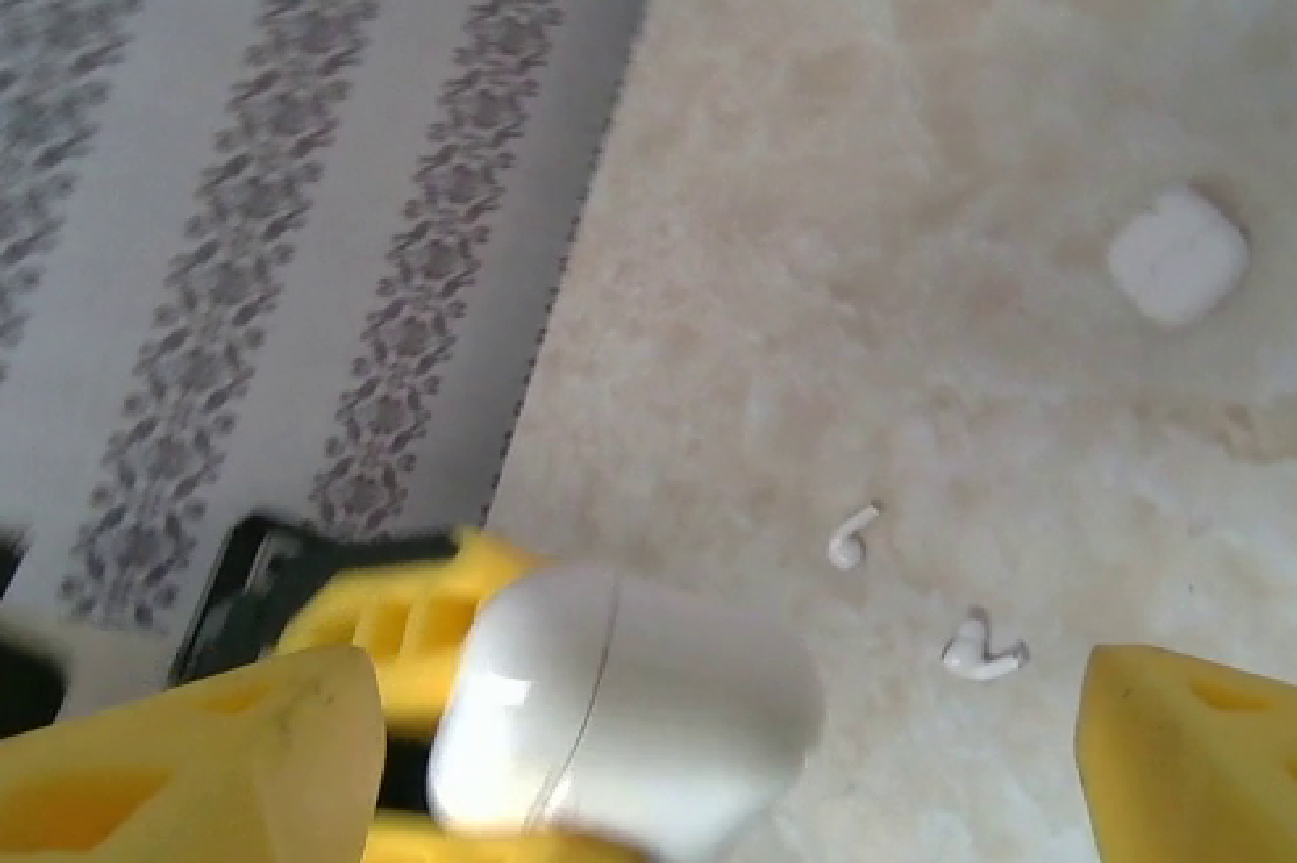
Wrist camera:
Which way, left or right, should the tiny white plastic earbud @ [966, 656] be dragged across the image to reach the white charging case @ [632, 714]?
A: left B: right
A

Would you say the white charging case @ [632, 714] is closer to the viewer than the tiny white plastic earbud, or farther from the viewer?
A: closer B: farther
A

Does the white charging case @ [632, 714] measure less than 6 cm in width?
A: Yes B: No
A

